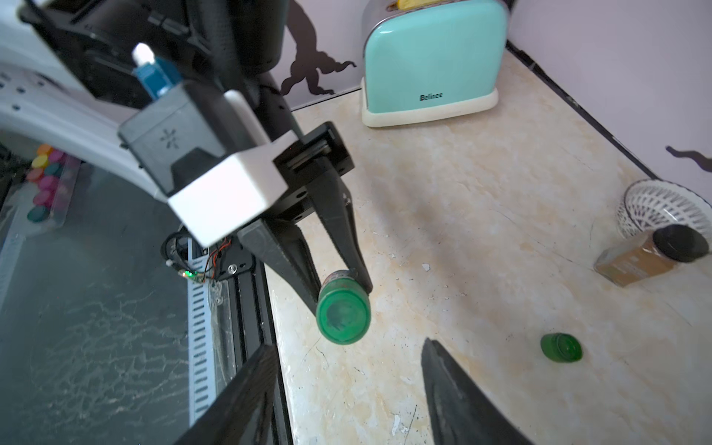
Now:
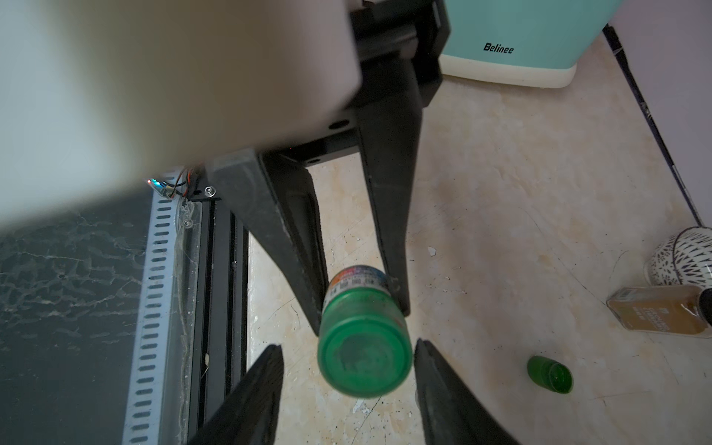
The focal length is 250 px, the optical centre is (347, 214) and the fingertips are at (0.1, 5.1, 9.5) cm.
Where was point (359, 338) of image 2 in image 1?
[335, 305]
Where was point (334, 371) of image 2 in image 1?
[331, 333]
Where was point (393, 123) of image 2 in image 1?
[324, 187]
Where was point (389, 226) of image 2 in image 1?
[340, 238]
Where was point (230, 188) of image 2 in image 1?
[252, 242]
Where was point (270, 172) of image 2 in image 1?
[272, 229]
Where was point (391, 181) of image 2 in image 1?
[333, 215]
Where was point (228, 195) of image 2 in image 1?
[251, 247]
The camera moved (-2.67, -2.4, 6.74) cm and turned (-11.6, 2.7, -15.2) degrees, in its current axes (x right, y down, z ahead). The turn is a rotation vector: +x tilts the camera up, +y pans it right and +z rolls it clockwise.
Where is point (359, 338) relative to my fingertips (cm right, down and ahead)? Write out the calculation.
Same point in image 1: (335, 305)
Lens distortion: small
With the camera's turn undone = (335, 305) rotated by (11.6, -2.7, 15.2) degrees = (308, 244)
Parallax in y = 244 − 338 = -94 px
Pixels from centre = 244 − 214 = 30 px
Depth = (focal length × move down − pixels from centre × move ahead) ÷ parallax = (250 × (-2.4) − 30 × 6.74) ÷ (-94) = (-600 − 202.2) ÷ (-94) = -802.2 ÷ (-94) = 8.5 cm
Right of the camera ≈ 0.4 cm
Down from the camera ≈ 4.0 cm
Offset = (right, down, depth) − fingertips = (0.4, 4.0, 8.5) − (0.1, 5.1, 9.5) = (0.3, -1.1, -1.0) cm
Between the fingers? maybe
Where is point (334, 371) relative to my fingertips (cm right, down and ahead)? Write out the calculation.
Same point in image 1: (331, 333)
Lens distortion: small
With the camera's turn undone = (331, 333) rotated by (11.6, -2.7, 15.2) degrees = (298, 268)
Parallax in y = 268 − 371 = -103 px
Pixels from centre = 268 − 214 = 54 px
Depth = (focal length × move down − pixels from centre × move ahead) ÷ parallax = (250 × (-2.4) − 54 × 6.74) ÷ (-103) = (-600 − 363.96) ÷ (-103) = -963.96 ÷ (-103) = 9.4 cm
Right of the camera ≈ -0.5 cm
Down from the camera ≈ 5.5 cm
Offset = (right, down, depth) − fingertips = (-0.5, 5.5, 9.4) − (0.1, 5.1, 9.5) = (-0.6, 0.4, -0.1) cm
Between the fingers? yes
